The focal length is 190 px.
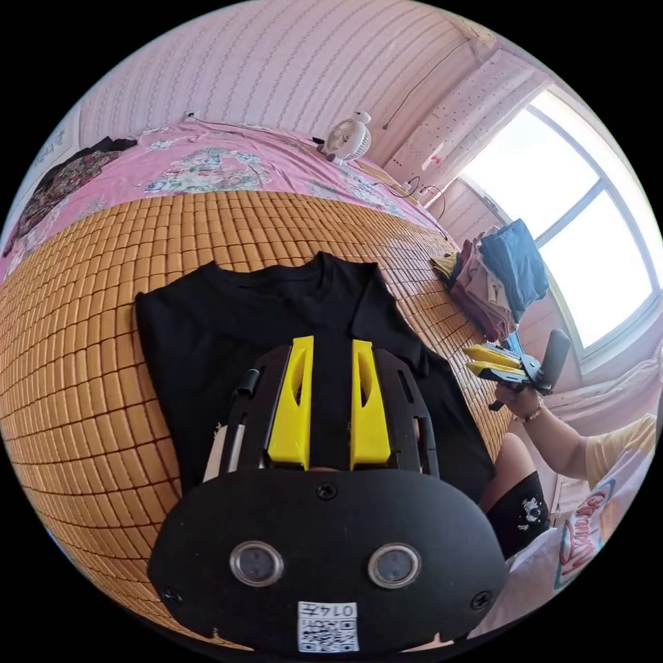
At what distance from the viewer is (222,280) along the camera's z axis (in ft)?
0.71

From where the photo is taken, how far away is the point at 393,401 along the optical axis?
0.08m

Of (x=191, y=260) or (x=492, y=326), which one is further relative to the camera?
(x=492, y=326)

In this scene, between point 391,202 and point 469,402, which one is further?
point 391,202

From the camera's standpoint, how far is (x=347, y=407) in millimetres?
225

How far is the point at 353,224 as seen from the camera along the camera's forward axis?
0.45 m

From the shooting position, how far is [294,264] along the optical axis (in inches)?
11.77

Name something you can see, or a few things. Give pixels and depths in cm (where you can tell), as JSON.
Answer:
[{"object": "woven bamboo mat", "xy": [83, 359]}, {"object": "black short sleeve", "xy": [228, 324], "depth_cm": 20.2}]

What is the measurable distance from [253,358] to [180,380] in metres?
0.08

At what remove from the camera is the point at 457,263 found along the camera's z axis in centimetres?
56.0

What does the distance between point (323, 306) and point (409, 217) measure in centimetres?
74.7

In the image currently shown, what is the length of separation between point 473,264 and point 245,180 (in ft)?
2.17

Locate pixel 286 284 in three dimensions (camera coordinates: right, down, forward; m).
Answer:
(-0.065, -0.073, 0.256)

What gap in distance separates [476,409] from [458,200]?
5.496 feet

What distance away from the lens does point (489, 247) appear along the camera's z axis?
0.40m

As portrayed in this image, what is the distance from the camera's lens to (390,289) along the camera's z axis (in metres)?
0.39

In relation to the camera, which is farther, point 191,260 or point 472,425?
point 472,425

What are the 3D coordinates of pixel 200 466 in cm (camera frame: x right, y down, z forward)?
(-12.2, 11.6, 12.9)
